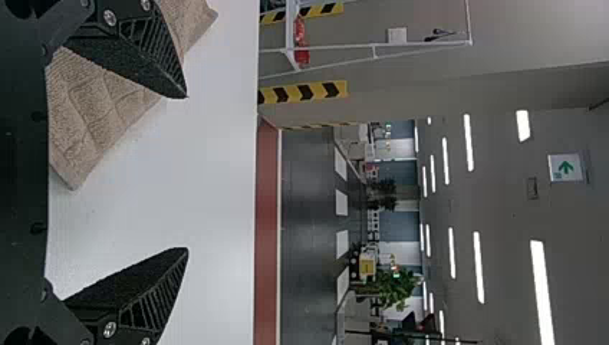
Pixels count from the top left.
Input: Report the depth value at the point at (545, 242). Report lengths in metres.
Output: 3.399 m.
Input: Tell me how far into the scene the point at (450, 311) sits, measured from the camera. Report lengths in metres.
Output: 8.773 m.
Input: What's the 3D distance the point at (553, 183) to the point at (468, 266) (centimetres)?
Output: 405.1 cm.
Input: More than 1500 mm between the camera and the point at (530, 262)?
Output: Yes.
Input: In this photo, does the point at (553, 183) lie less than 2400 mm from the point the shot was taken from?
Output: No.
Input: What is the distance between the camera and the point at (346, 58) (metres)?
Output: 2.262 m.
